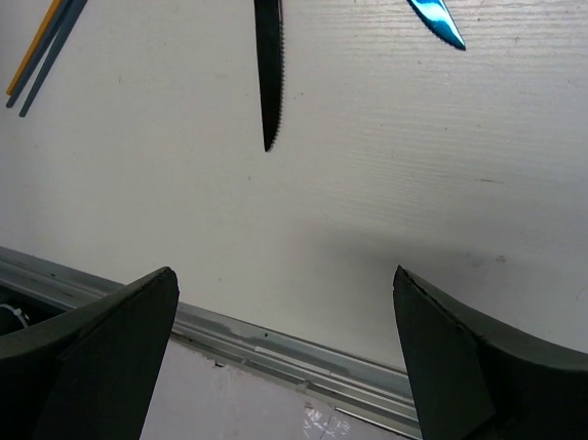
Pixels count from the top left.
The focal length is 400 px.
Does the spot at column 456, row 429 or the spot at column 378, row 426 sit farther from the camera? The spot at column 378, row 426.
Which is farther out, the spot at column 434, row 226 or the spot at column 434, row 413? The spot at column 434, row 226.
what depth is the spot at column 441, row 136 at 25 centimeters.
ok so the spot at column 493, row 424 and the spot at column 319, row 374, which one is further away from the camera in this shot The spot at column 319, row 374.
